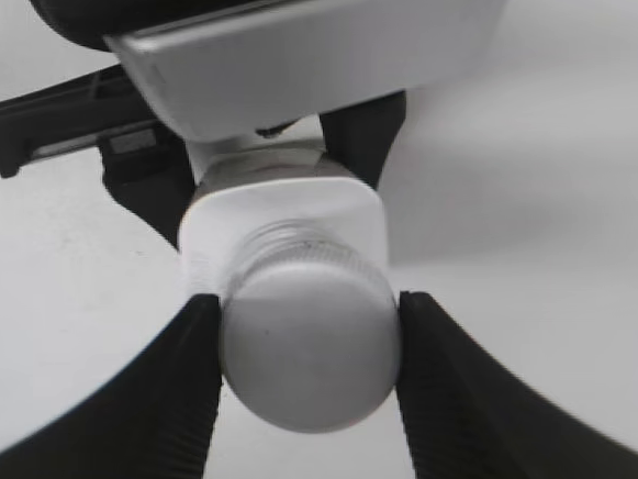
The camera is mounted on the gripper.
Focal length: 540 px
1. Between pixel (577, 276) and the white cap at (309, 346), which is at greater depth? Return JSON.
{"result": "pixel (577, 276)"}
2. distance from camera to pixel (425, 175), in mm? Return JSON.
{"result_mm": 241}
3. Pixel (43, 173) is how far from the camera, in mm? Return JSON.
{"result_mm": 231}
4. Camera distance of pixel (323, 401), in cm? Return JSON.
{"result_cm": 11.3}
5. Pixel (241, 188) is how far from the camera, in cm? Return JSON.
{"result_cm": 14.2}
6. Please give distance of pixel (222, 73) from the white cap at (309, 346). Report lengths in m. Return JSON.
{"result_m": 0.056}
